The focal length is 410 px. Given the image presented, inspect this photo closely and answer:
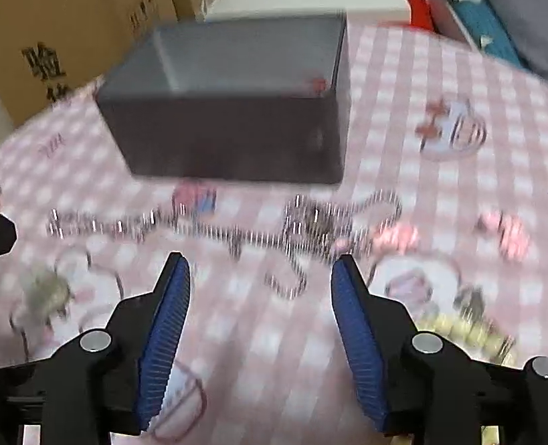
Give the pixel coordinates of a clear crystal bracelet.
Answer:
(45,295)

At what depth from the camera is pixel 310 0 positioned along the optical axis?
1.134 metres

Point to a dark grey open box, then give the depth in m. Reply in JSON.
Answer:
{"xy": [232, 134], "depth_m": 0.217}

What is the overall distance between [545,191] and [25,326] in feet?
1.027

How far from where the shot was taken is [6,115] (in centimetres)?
94.5

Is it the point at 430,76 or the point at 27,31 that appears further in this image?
the point at 27,31

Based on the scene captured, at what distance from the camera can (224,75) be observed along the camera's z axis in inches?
8.36

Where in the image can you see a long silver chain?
(192, 230)

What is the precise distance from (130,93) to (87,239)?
0.307 feet

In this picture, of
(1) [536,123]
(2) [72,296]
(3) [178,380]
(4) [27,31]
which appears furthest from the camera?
(4) [27,31]

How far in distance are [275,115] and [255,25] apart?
0.086 metres

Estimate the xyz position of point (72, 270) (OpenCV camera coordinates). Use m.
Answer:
(-0.119, 0.031, 0.225)

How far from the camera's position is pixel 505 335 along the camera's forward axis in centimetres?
16.5

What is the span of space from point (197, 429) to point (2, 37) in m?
0.983

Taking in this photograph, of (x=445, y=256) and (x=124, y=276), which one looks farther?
(x=124, y=276)

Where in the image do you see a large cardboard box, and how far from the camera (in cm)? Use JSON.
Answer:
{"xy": [58, 20], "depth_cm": 71.0}

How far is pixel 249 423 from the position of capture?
0.162m

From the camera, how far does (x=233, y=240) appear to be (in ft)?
0.737

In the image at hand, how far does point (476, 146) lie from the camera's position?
0.239 m

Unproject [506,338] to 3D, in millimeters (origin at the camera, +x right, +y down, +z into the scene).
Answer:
(101, 54, 156)

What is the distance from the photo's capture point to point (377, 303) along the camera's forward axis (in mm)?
101
